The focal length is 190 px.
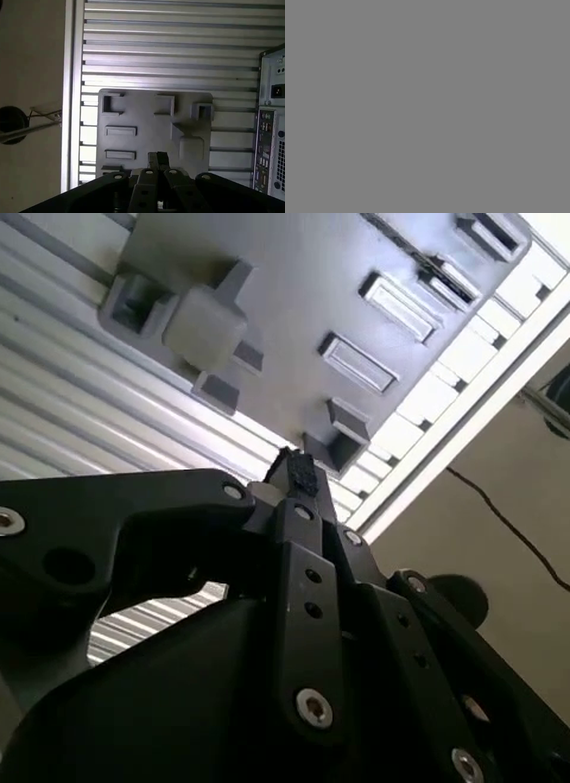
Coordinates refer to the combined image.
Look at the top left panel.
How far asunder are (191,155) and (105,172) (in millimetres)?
185

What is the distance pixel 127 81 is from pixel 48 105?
3.138 ft

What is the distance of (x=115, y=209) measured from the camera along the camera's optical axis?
0.347ft

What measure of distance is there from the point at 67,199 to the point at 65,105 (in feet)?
1.038

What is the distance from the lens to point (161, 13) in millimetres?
365

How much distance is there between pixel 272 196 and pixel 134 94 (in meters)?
0.297

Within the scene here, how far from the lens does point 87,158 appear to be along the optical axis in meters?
0.380

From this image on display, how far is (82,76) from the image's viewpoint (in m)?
0.378

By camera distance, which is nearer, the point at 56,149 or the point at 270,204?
the point at 270,204

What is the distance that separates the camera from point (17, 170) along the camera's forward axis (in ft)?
3.852

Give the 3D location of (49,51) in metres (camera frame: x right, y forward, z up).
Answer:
(-0.555, 1.146, 0.327)

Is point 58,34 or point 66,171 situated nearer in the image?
point 66,171

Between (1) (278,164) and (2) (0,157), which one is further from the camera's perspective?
(2) (0,157)

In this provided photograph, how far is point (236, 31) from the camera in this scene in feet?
1.191

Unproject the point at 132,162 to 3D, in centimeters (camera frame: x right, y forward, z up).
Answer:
(-1.9, 37.0, -10.8)

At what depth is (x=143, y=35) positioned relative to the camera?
36.8 cm

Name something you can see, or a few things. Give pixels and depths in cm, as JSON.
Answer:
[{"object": "ribbed aluminium table", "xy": [181, 36], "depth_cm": 36.7}]

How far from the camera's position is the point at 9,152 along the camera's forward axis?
1.171m
